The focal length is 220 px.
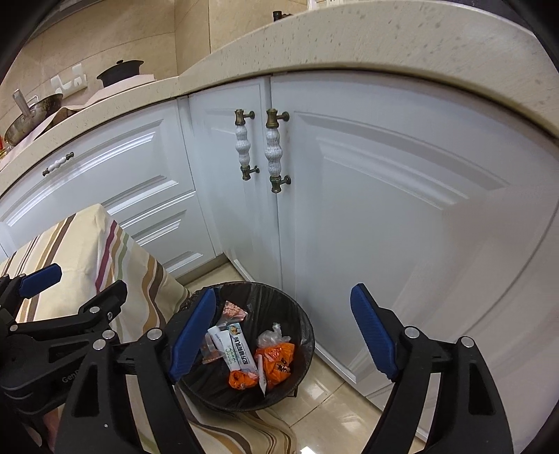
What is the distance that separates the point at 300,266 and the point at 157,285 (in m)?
0.336

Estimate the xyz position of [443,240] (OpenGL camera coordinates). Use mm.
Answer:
(145, -5, -154)

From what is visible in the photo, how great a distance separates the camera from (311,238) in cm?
32.5

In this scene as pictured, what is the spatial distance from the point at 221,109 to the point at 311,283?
383 millimetres

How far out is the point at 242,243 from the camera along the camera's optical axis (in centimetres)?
60.3

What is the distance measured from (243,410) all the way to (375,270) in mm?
293

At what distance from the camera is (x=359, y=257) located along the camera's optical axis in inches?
10.13

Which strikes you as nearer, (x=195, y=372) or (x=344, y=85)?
(x=344, y=85)

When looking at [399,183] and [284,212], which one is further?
[284,212]

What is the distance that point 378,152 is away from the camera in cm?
17.4

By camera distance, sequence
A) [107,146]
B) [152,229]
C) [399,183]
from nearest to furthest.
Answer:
[399,183] < [107,146] < [152,229]

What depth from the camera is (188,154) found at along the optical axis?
0.588 meters

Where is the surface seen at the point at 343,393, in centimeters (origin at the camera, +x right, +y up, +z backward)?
(19.0, -49.1, -51.0)

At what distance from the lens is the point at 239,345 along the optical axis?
1.261 ft

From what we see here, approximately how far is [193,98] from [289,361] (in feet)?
2.226

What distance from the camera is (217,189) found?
0.582 meters

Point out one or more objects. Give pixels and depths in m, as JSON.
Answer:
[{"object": "bin", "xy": [241, 401], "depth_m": 0.286}]

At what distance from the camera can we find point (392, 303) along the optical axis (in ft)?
0.785
